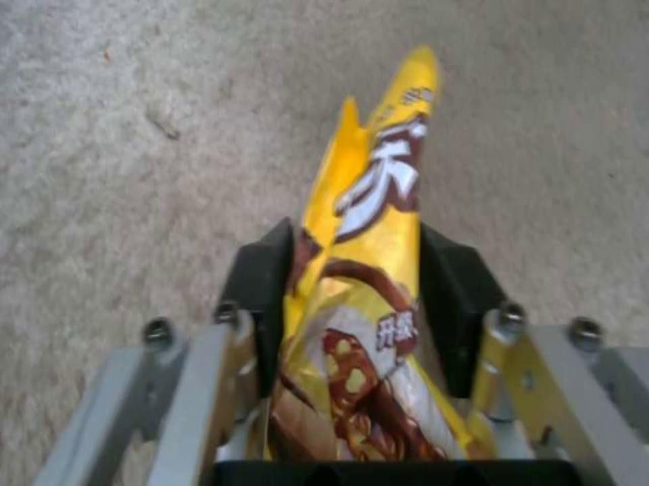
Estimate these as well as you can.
Of point (17, 224) and point (528, 364), which is a longer way from the camera? Reply in plain English. -> The more distant is point (17, 224).
Which sits further from the lens, point (522, 379) or point (638, 124)? Reply in plain English. -> That's point (638, 124).
How far is point (638, 124) located from point (17, 224)? (in inches) Reply in plain English. -> approx 10.9 inches
Would you say point (481, 125) sits under 3.1 inches away from the camera? -> no
What is the depth value of point (256, 200)? (in inches) Reply in plain English. -> The camera is 5.4 inches from point (256, 200).
